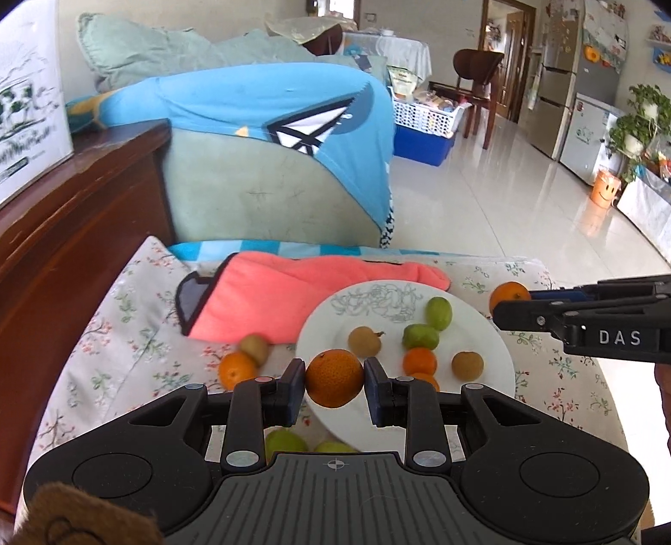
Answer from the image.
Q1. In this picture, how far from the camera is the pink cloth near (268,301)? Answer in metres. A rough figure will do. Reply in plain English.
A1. The pink cloth near (268,301) appears at a camera distance of 0.31 m.

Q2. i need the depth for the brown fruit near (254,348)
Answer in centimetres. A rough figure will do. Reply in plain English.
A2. The brown fruit near (254,348) is at a depth of 27 cm.

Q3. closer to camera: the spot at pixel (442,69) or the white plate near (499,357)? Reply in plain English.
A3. Between the spot at pixel (442,69) and the white plate near (499,357), the lens is nearest to the white plate near (499,357).

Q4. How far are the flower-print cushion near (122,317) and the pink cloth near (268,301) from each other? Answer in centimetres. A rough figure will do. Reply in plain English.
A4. As the crow flies, the flower-print cushion near (122,317) to the pink cloth near (268,301) is 16 cm.

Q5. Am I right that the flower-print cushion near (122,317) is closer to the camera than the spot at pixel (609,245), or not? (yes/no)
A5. yes

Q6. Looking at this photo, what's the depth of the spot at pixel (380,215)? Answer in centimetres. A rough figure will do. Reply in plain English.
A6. The distance from the camera to the spot at pixel (380,215) is 43 cm.

